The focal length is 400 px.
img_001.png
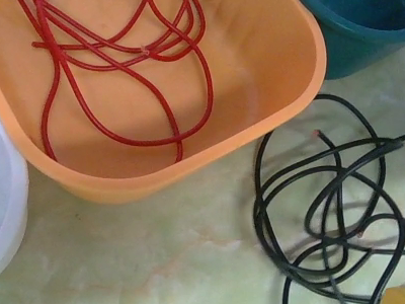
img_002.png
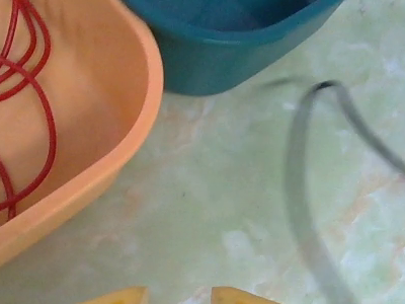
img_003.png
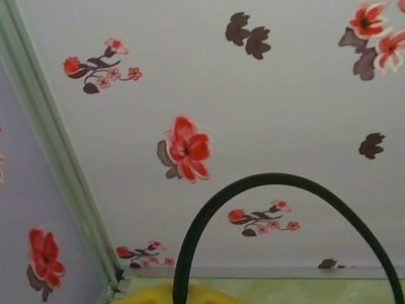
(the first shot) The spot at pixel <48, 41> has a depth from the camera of 23.4 cm.
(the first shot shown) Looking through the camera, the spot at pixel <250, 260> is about 22.6 cm away.
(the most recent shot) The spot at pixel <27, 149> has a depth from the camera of 57.5 cm.
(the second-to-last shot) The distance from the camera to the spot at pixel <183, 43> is 15.9 cm.
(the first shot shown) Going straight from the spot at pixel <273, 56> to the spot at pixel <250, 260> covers 12.0 cm.
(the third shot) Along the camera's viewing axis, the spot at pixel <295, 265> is 70.4 cm out.
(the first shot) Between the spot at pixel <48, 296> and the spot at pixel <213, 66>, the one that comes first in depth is the spot at pixel <48, 296>.
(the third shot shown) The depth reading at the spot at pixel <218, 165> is 62.2 cm.
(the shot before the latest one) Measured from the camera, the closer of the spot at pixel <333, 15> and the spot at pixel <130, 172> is the spot at pixel <130, 172>.
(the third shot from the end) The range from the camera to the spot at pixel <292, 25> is 22.1 cm.
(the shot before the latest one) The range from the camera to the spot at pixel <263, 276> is 19.3 cm.
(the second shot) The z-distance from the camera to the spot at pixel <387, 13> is 28.1 cm.
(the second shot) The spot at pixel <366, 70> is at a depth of 25.8 cm.
